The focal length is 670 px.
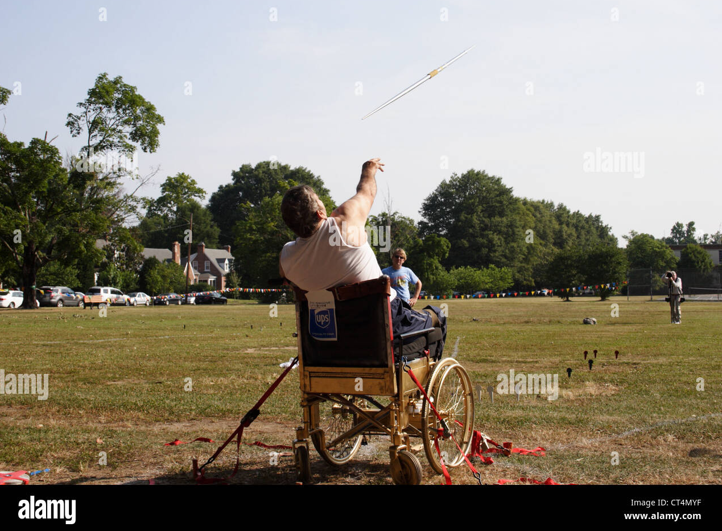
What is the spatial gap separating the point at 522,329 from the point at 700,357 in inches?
349

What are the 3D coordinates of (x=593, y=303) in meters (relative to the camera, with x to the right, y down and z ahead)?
(17.19, 2.77, 49.20)

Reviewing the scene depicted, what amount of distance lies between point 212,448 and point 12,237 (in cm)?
4360

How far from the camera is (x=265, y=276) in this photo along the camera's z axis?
66.7 meters

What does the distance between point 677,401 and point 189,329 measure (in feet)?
56.5

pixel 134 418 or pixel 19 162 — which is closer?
pixel 134 418

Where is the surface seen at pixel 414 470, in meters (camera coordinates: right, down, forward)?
(0.32, 1.24, 4.04)

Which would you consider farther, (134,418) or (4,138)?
(4,138)

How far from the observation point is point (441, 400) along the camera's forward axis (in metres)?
5.00

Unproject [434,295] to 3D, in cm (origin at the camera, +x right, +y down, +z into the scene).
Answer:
(703, 283, 6374)

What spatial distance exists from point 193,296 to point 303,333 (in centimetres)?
6211

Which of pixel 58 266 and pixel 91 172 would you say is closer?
pixel 91 172

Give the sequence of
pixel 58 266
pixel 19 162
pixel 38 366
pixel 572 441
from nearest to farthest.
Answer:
1. pixel 572 441
2. pixel 38 366
3. pixel 19 162
4. pixel 58 266

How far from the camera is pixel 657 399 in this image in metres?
7.46

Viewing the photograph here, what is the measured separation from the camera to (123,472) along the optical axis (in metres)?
4.74

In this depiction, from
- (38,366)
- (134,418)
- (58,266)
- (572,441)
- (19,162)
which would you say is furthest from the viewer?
(58,266)

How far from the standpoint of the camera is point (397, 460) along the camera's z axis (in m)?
4.13

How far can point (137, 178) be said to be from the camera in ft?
162

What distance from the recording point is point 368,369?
4201 millimetres

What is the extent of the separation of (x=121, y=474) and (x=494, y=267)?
7614cm

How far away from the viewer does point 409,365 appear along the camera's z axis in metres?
4.44

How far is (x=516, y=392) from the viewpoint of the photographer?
8.01 meters

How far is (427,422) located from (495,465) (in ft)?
2.75
